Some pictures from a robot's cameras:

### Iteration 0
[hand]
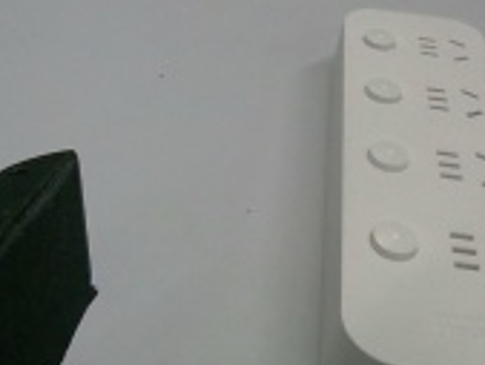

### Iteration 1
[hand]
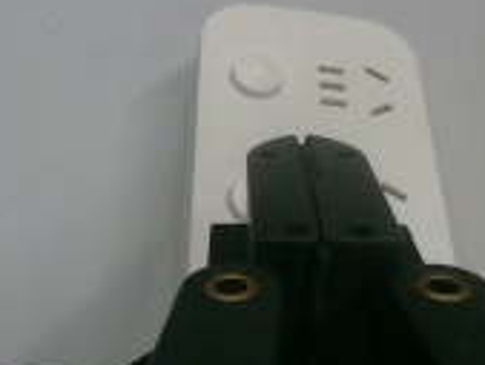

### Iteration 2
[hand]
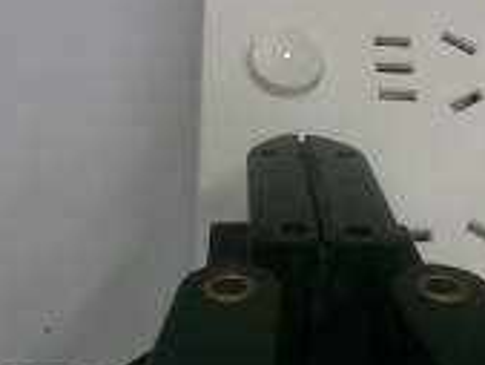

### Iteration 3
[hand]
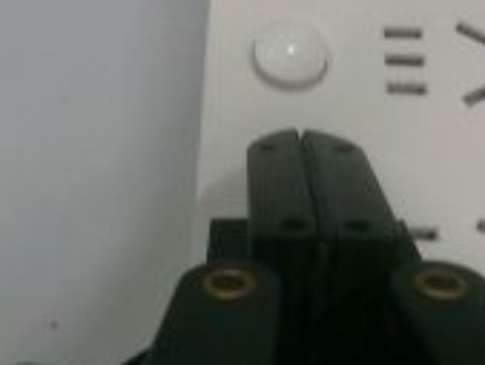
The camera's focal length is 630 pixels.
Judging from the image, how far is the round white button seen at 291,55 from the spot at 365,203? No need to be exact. 5 cm.
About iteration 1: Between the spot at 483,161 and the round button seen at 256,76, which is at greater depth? The spot at 483,161.
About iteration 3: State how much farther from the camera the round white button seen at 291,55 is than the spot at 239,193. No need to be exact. 2 cm.
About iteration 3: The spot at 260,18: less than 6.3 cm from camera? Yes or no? No.
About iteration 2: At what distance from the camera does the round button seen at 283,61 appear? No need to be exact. 13 cm.
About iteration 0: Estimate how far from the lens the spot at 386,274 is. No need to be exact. 19 cm.
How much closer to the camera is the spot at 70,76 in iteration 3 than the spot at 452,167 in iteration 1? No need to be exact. 6 cm.
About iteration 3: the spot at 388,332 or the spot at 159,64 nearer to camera The spot at 388,332.
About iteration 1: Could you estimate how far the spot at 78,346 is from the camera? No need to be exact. 16 cm.
